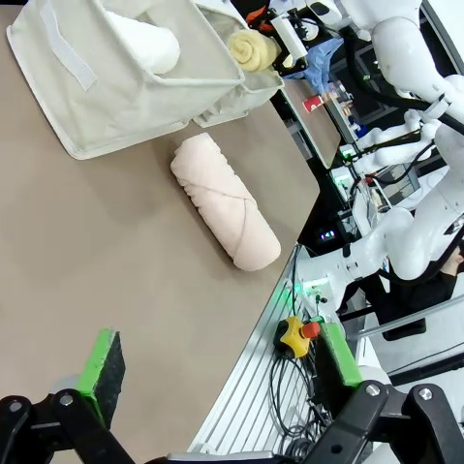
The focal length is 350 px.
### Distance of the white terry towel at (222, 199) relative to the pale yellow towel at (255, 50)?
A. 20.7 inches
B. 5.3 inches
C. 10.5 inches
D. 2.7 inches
C. 10.5 inches

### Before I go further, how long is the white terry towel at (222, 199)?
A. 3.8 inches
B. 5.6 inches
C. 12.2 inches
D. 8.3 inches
D. 8.3 inches

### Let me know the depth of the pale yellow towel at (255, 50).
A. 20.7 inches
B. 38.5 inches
A. 20.7 inches

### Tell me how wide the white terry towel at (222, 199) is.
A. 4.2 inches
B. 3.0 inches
B. 3.0 inches

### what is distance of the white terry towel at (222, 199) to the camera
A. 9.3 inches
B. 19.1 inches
B. 19.1 inches

